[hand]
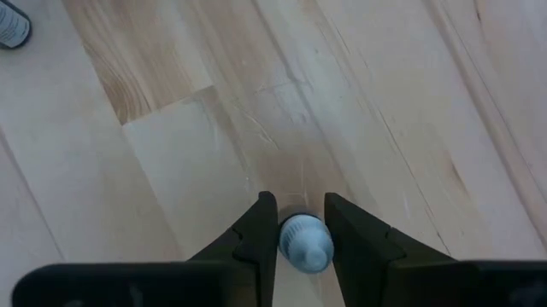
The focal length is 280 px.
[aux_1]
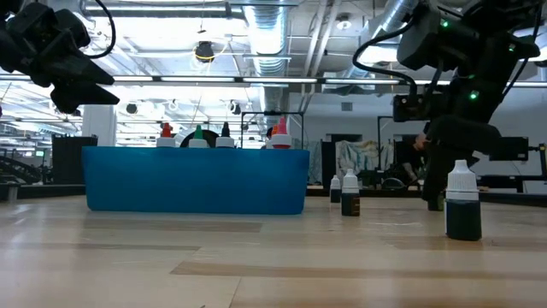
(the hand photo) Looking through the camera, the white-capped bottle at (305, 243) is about 0.08 m away.
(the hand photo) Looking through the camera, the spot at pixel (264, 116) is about 0.13 m away.
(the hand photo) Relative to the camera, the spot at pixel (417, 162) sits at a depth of 0.13 m.
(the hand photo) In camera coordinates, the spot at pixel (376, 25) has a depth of 0.13 m.
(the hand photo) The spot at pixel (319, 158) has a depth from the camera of 0.13 m.
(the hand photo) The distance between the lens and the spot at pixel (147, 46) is 0.12 m.
